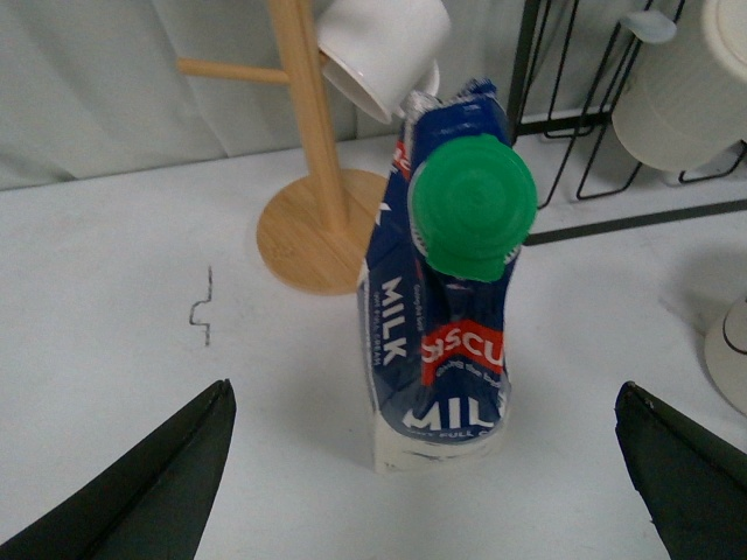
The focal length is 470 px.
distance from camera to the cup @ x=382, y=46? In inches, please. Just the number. 10.0
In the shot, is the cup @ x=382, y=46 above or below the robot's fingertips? above
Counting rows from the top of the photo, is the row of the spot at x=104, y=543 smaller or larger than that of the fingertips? larger
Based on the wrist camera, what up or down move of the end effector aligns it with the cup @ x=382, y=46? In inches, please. 2.2 up
